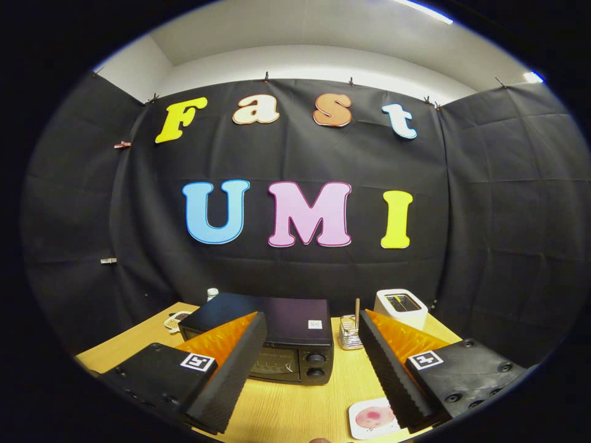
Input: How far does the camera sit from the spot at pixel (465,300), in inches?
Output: It's 27 inches away.
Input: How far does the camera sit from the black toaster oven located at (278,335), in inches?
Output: It's 13 inches away.
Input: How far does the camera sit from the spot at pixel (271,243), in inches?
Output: It's 33 inches away.
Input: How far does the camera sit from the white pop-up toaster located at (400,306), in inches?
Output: It's 18 inches away.
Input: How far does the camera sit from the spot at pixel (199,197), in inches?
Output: It's 33 inches away.
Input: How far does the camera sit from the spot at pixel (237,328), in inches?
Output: It's 4 inches away.
